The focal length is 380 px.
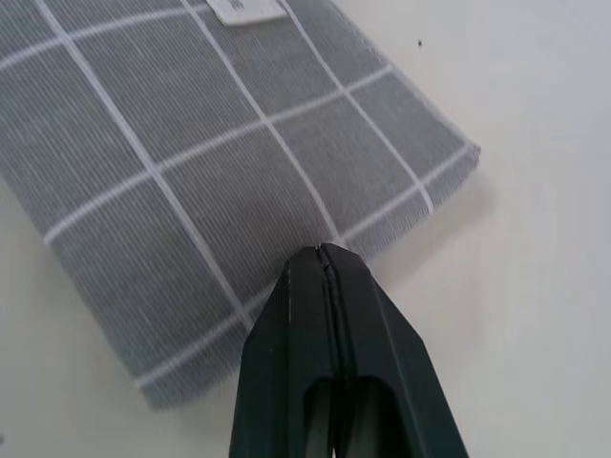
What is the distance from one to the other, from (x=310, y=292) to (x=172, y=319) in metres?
0.034

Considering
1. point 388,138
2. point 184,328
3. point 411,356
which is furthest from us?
point 388,138

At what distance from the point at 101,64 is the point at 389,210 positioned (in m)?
0.088

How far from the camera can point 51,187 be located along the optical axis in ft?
0.280

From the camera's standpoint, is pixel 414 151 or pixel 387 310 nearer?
pixel 387 310

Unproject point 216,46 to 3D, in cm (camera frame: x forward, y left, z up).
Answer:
(10.9, 2.4, 5.3)

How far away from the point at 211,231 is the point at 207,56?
0.174 feet

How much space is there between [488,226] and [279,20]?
9.9 cm

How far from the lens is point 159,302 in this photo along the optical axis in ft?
0.272

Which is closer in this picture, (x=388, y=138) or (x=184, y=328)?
(x=184, y=328)

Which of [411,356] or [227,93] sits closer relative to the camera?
[411,356]

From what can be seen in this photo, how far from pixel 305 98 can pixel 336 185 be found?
2.9cm

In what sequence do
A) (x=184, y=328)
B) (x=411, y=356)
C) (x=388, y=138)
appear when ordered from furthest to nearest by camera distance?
(x=388, y=138)
(x=184, y=328)
(x=411, y=356)

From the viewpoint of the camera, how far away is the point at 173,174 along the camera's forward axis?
0.091 meters

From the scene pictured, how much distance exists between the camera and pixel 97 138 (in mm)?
90

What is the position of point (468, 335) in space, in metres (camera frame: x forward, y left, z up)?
(0.121, -0.054, -0.034)

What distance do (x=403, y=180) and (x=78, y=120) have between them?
0.089m

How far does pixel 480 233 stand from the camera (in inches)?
5.12

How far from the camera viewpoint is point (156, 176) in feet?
0.296

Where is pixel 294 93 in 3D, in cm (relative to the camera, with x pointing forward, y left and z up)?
(11.2, 0.2, 4.1)

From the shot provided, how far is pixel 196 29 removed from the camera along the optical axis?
4.27 inches

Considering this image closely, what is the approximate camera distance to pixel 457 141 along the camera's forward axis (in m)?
0.132

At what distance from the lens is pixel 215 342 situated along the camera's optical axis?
8.4cm
